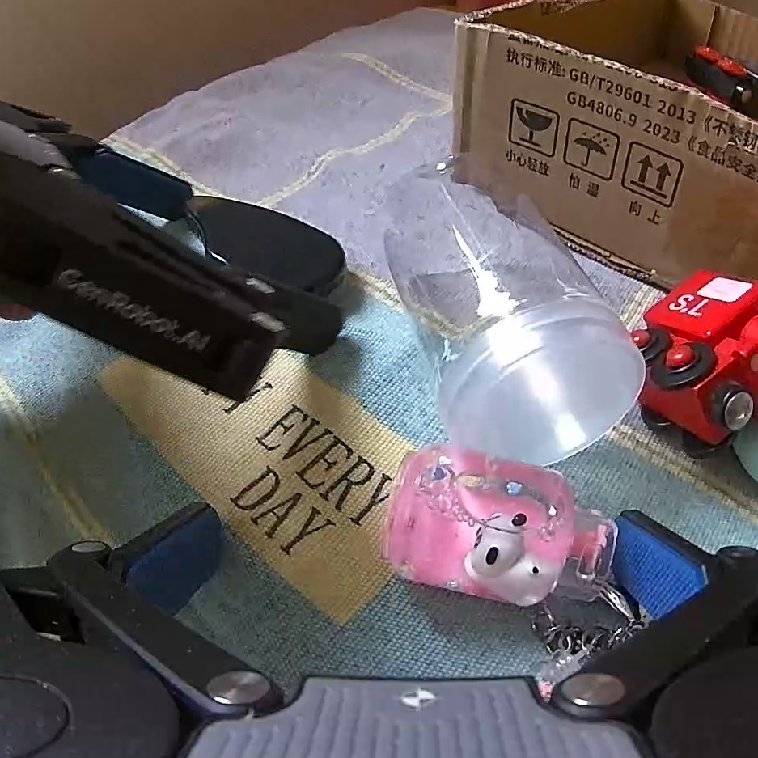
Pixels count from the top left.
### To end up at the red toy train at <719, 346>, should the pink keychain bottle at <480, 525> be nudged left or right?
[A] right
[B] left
[A] right

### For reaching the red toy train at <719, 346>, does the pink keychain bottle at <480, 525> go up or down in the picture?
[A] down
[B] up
[B] up

